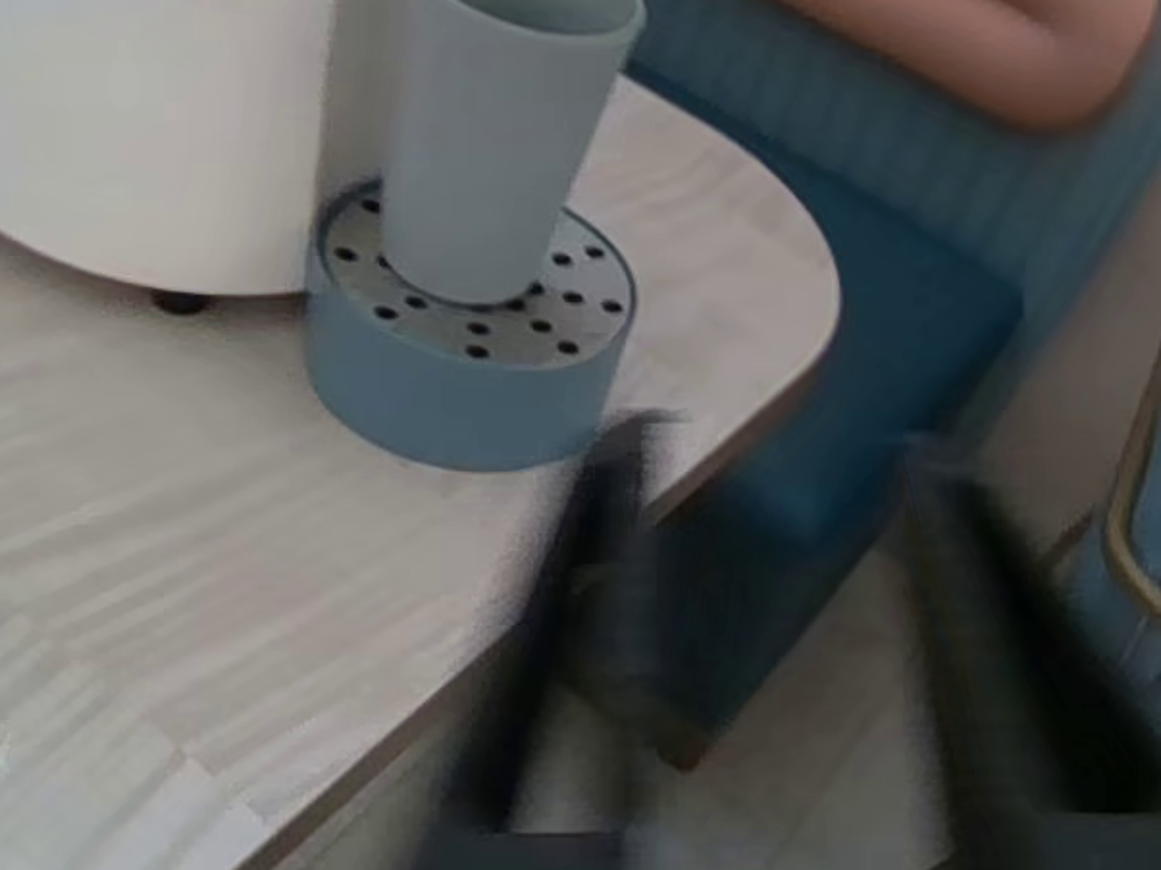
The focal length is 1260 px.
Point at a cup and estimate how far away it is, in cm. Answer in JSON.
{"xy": [472, 60], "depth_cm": 39.1}
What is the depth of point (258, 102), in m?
0.431
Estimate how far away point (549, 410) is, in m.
0.464
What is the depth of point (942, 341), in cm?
124.0
